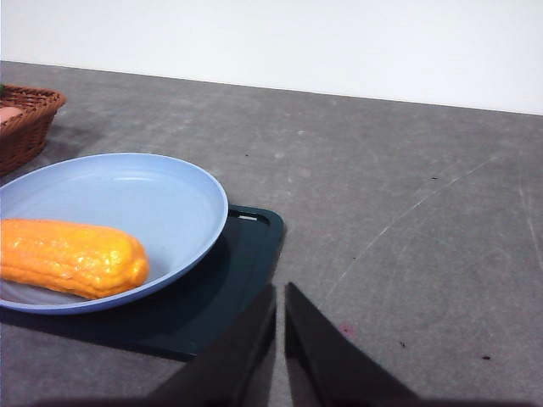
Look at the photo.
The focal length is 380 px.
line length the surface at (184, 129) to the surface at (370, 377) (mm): 505
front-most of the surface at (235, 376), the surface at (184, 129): surface at (235, 376)
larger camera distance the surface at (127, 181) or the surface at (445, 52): surface at (445, 52)
